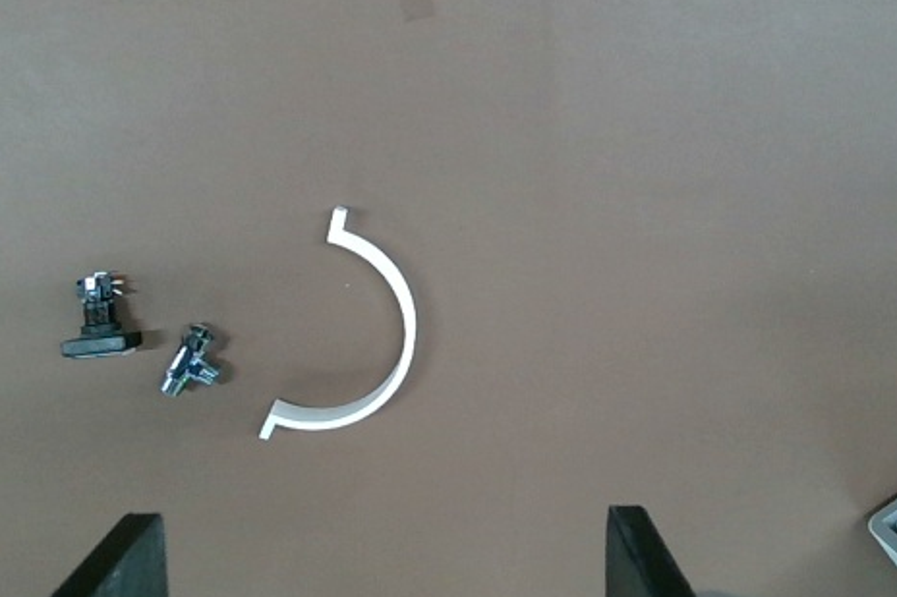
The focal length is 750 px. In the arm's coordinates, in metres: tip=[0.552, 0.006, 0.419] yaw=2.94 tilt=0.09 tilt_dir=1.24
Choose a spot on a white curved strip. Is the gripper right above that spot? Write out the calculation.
White curved strip: pixel (408, 333)
Going straight down, the gripper lands at: (430, 227)
Error right in the image ≈ -0.018 m
Error up in the image ≈ -0.081 m
Image right, in the arm's axes = (cos(yaw), sin(yaw)) = (cos(2.94), sin(2.94)) = (-0.980, 0.200)
Image up, in the arm's axes = (-sin(yaw), cos(yaw)) = (-0.200, -0.980)
Move = error right × image right + error up × image up = -0.018 × (-0.980, 0.200) + (-0.081) × (-0.200, -0.980) = (0.034, 0.076) m
Target = tip + move = (0.552, 0.006) + (0.034, 0.076) = (0.586, 0.082) m
Length of the move = √(0.034² + 0.076²) = 0.083 m
Lined up (within 0.02 m)? 0.083 ≥ 0.02, so no
